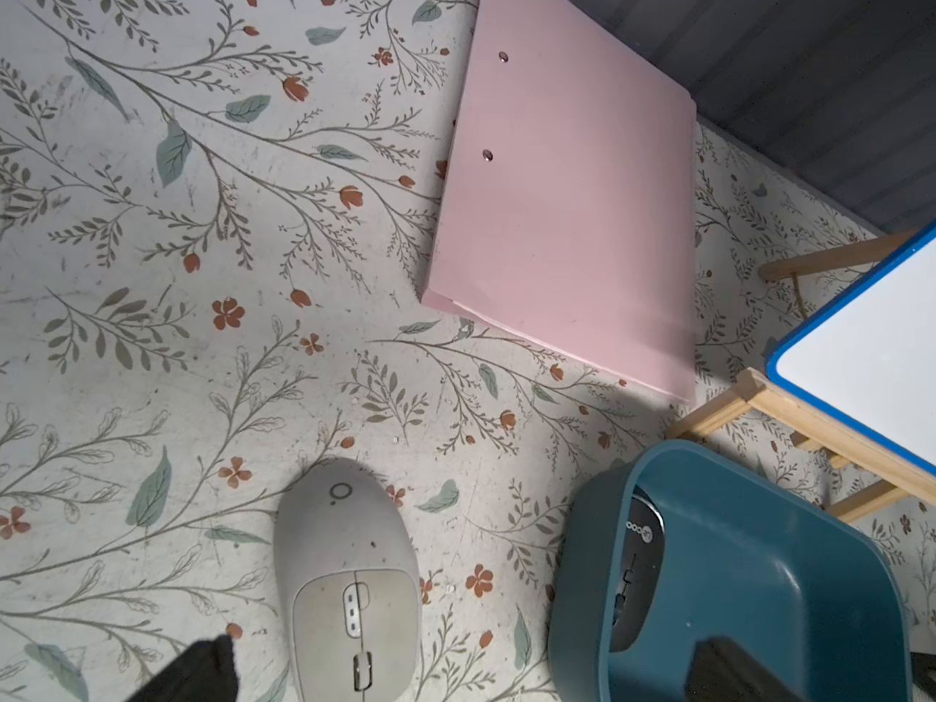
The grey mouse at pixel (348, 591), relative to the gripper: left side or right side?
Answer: left
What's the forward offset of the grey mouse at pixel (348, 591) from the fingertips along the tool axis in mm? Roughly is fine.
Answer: 91 millimeters
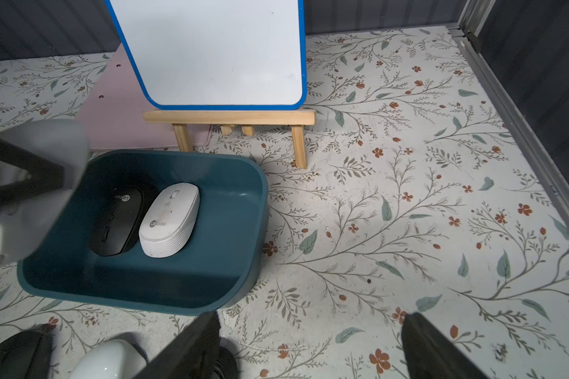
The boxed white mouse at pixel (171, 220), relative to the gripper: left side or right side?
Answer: left
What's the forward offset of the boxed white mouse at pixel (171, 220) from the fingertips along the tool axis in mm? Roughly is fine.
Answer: 173 millimeters
